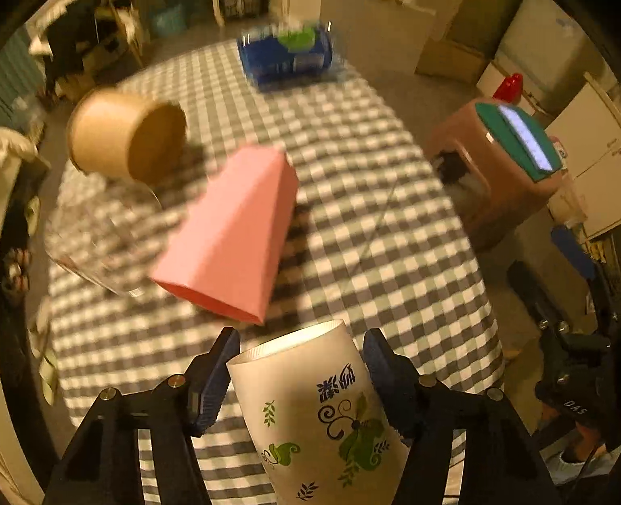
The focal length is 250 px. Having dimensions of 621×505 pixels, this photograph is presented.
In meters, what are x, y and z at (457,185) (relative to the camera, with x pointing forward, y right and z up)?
(0.430, 0.299, 0.141)

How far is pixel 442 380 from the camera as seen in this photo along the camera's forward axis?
0.14 meters

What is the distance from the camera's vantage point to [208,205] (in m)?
0.12

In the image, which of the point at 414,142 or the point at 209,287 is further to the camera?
the point at 414,142

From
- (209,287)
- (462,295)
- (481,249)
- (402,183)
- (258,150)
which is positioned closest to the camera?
(209,287)

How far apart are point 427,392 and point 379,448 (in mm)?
26

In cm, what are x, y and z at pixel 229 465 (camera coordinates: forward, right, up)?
(11.6, -5.4, -14.3)

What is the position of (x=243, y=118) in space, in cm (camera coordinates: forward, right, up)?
(21.1, -6.3, 13.1)

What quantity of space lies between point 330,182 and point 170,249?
126 millimetres

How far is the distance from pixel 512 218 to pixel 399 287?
400 millimetres

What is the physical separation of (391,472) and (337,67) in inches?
14.30

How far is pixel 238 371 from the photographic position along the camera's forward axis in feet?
0.25

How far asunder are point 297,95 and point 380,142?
0.10 meters

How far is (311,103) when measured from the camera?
0.725ft

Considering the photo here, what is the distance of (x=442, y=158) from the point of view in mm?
440

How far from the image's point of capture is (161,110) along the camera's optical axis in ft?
0.46

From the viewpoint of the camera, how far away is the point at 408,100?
3.207 ft

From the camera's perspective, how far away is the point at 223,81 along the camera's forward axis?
23.5 centimetres

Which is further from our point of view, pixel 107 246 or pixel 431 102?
pixel 431 102

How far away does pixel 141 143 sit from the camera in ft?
0.45

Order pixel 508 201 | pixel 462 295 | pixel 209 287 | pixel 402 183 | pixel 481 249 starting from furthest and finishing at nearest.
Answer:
pixel 481 249, pixel 508 201, pixel 402 183, pixel 462 295, pixel 209 287

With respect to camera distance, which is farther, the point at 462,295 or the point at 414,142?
the point at 414,142
